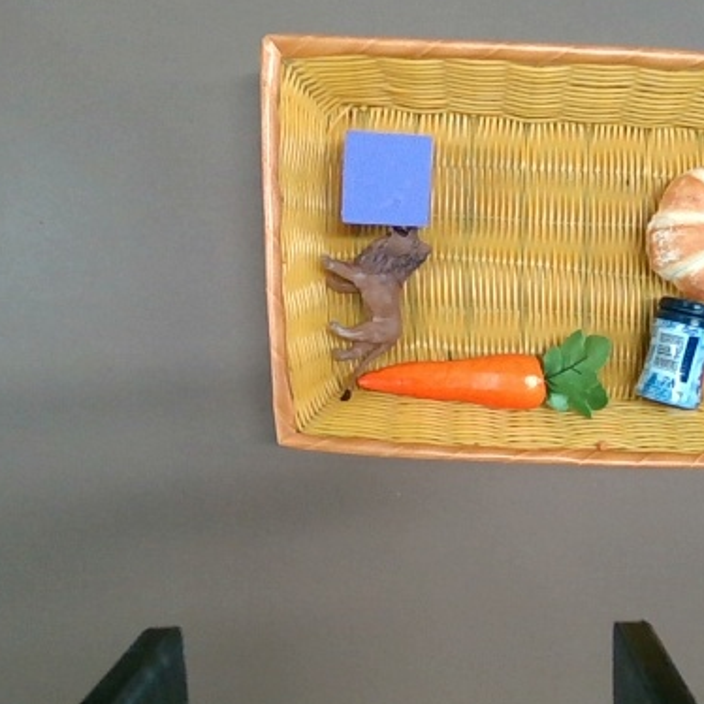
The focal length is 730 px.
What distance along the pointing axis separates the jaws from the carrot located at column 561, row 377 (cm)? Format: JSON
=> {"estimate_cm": 38.6}
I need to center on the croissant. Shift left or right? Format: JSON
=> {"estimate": "right"}
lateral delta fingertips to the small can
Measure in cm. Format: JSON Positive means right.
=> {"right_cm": 18.6}
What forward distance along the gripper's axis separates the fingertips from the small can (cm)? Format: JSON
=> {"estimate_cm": 37.3}
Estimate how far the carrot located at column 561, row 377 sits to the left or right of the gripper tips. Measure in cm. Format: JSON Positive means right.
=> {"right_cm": 9.8}
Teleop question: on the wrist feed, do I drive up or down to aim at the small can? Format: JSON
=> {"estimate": "up"}
